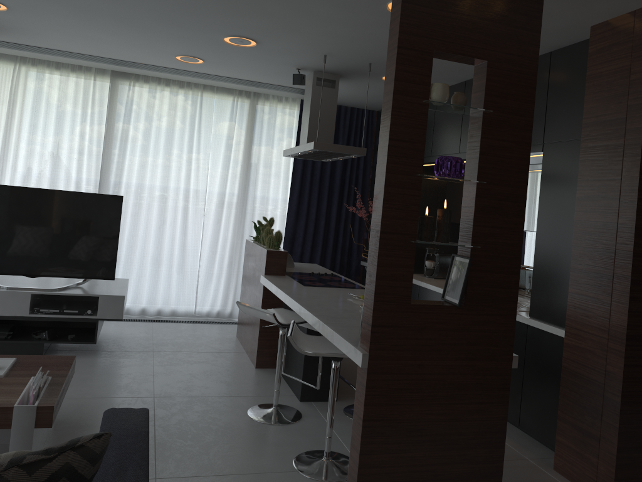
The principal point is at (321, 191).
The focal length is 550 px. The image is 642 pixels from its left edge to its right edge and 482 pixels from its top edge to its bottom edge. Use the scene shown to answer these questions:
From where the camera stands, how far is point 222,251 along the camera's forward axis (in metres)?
6.15

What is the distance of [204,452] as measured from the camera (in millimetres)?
2955

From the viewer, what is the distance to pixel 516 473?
306 cm

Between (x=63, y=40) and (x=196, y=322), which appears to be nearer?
(x=63, y=40)

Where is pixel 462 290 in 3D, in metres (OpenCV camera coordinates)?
(0.63, 0.44, 2.46)

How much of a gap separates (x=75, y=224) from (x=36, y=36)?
1630 millimetres

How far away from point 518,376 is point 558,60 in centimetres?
212

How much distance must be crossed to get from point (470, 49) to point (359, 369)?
59.5 inches

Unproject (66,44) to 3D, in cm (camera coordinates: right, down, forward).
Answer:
(-222, -128, 483)

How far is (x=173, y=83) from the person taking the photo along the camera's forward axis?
19.6 ft

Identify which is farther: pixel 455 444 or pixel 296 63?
pixel 296 63

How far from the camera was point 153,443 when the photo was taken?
3000 millimetres

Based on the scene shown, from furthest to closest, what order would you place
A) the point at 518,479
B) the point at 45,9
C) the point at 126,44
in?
the point at 126,44, the point at 45,9, the point at 518,479

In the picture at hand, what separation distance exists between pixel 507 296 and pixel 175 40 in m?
3.18

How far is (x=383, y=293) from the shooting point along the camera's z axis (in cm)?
238

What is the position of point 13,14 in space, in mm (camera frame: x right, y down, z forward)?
(-2272, -1305, 4092)

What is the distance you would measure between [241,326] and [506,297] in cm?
327

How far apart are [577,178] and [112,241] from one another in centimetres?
353

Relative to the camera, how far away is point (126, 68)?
5590 mm

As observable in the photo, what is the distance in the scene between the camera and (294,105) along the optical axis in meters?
6.36

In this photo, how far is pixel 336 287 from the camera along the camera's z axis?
164 inches

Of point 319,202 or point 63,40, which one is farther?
point 319,202

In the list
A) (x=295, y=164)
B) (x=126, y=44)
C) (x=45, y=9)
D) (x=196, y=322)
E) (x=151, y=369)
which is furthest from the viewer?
(x=295, y=164)
